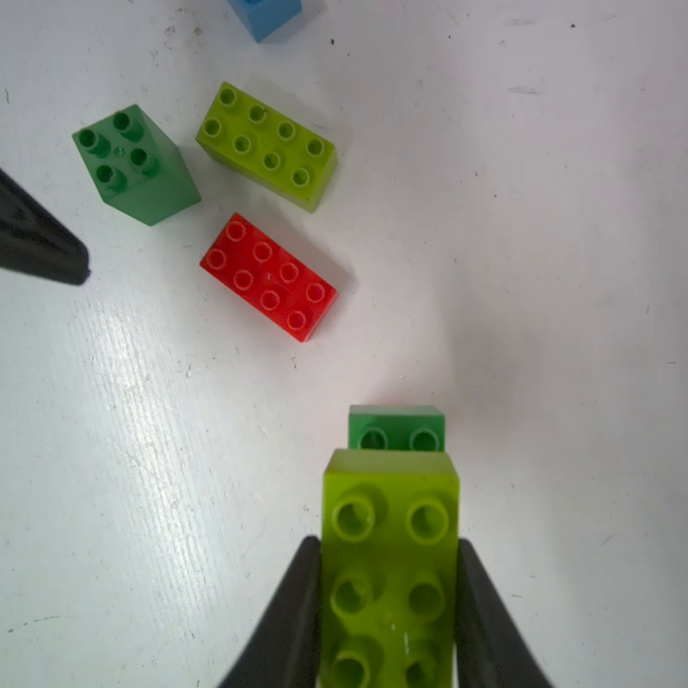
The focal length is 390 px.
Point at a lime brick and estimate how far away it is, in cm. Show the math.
Location: (258, 141)
Endpoints: (207, 113), (328, 180)
Span in pixels = √((328 - 207)² + (180 - 113)²) = 138 px
Real span ≈ 6.6 cm
Depth = focal length × real span / span in pixels = 390 × 6.6 / 138 = 18.7 cm
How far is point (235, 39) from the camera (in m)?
0.215
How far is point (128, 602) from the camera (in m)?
0.213
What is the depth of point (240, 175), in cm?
21.5
